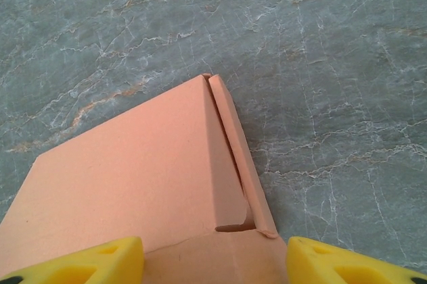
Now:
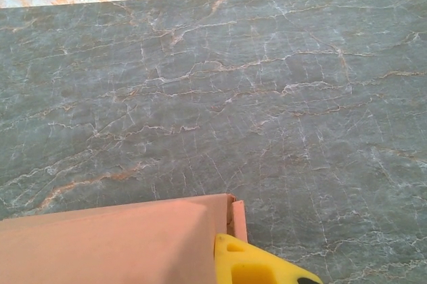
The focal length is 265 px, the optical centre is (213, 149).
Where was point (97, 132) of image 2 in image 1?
[103, 51]
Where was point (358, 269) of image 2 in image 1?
[343, 157]
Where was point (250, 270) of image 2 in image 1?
moved
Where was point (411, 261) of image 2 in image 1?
[397, 146]
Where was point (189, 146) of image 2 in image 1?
[186, 54]
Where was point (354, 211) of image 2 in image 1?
[346, 103]
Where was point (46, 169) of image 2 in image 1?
[69, 93]
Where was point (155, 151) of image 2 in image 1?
[156, 63]
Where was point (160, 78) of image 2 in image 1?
out of view
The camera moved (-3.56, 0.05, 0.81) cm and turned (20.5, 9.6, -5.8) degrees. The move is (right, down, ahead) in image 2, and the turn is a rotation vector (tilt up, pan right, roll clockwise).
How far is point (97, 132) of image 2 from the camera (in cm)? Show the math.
Same point in image 1: (103, 51)
Lens distortion: small
Without the rotation = (103, 51) rotated by (-20.5, -9.6, 5.8) degrees = (63, 134)
Shift in x = 63 - 97 = -34 px
Pixels from centre = 63 - 213 = -150 px
Depth = (focal length * move right - pixels from centre * move ahead) / shift = (265 * (-3.56) - (-150) * 0.81) / (-34) = (-943.4 - (-121.5)) / (-34) = -821.9 / (-34) = 24.2 cm
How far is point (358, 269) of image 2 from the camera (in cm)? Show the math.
Same point in image 1: (343, 157)
Lens distortion: small
Without the rotation = (343, 157) rotated by (-20.5, -9.6, 5.8) degrees = (293, 265)
Shift in x = 293 - 358 = -65 px
Pixels from centre = 293 - 213 = 80 px
Depth = (focal length * move right - pixels from centre * move ahead) / shift = (265 * (-3.56) - 80 * 0.81) / (-65) = (-943.4 - 64.8) / (-65) = -1008.2 / (-65) = 15.5 cm
